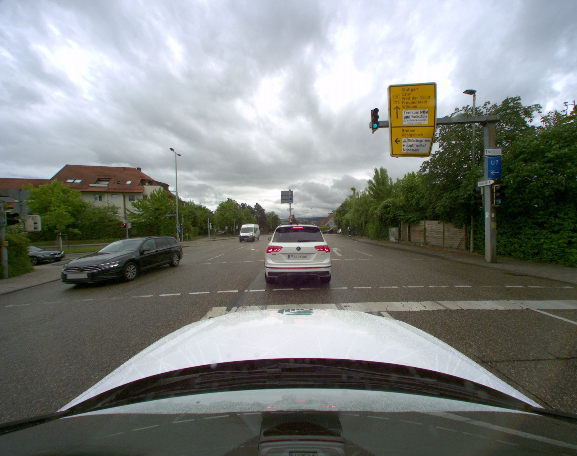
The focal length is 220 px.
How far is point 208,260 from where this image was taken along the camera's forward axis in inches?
461

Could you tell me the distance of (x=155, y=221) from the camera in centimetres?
3441

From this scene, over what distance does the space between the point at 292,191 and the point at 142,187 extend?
28488 mm

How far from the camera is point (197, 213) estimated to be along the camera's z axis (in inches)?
1900

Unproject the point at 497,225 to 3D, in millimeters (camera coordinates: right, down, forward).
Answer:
(10140, -66, 10660)

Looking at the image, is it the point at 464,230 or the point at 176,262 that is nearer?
the point at 176,262

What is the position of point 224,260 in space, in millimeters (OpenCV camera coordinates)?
(-3503, 1729, 11178)

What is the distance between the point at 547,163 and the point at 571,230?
3037mm

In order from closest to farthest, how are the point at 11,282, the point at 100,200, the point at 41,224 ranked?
the point at 11,282 → the point at 41,224 → the point at 100,200

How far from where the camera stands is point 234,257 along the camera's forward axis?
12.4m

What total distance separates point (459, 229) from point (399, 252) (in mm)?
3720

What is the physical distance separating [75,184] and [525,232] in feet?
185

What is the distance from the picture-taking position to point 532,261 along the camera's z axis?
8.91 m

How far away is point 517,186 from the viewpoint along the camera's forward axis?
29.1 feet

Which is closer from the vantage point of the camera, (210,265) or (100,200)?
(210,265)

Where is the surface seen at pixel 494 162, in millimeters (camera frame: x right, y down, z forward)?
(8670, -2698, 9250)

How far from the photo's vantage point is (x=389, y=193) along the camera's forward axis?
23618 mm

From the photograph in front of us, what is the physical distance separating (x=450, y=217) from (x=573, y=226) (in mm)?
6272

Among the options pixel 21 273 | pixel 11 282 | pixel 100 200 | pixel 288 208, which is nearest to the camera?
pixel 11 282

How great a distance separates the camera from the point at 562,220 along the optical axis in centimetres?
806

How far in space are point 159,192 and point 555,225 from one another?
4340cm

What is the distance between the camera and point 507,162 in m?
9.22

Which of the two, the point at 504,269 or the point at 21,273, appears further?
the point at 21,273
